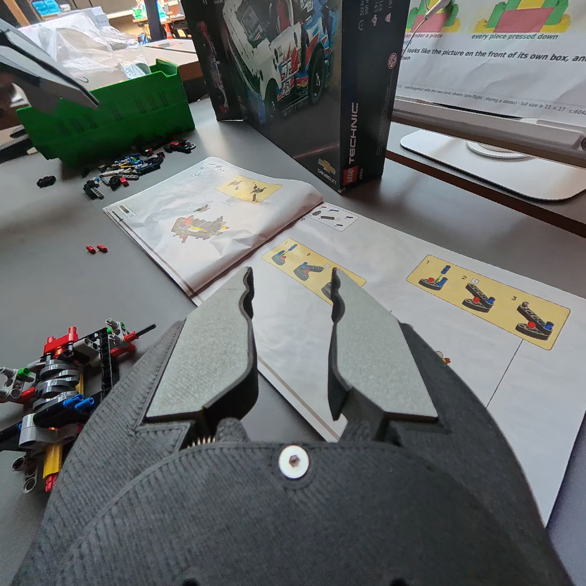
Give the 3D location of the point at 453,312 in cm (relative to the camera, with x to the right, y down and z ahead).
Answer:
(12.2, 1.5, 18.7)

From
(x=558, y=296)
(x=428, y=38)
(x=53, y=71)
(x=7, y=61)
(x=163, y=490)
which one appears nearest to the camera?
(x=163, y=490)

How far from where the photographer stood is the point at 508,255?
8.52 inches

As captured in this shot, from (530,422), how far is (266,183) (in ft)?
1.135

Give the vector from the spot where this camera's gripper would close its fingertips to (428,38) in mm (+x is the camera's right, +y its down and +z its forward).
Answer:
(142, -251, 103)

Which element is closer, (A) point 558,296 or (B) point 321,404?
(B) point 321,404

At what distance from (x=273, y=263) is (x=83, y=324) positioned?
0.190m

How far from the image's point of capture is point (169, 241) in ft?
0.920

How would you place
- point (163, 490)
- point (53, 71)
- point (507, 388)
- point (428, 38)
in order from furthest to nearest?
point (53, 71) → point (428, 38) → point (507, 388) → point (163, 490)

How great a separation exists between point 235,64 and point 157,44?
115.1 cm

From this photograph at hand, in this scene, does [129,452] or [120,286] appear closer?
[129,452]

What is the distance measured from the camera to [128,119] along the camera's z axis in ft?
1.568

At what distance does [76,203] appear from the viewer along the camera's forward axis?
1.289 feet

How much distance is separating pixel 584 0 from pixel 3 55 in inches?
22.95

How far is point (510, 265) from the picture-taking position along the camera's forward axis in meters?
0.209

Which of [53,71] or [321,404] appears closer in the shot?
[321,404]

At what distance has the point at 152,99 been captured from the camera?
0.478 m

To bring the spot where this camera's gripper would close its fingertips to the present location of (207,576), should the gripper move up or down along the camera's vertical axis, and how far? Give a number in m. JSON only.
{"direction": "down", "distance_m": 0.057}

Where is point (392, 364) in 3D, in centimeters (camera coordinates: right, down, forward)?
(3.1, 2.2, 7.6)

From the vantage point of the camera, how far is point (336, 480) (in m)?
0.047

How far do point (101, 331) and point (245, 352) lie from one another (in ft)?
0.652

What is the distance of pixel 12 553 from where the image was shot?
0.136 metres

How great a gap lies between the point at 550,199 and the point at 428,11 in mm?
230

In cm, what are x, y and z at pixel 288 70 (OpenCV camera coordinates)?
(-0.5, -27.5, 30.4)

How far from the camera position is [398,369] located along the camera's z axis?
0.074 meters

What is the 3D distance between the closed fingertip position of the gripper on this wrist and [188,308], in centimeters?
12.6

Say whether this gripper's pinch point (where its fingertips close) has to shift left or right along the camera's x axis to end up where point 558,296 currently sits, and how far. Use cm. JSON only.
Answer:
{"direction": "right", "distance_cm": 19.8}
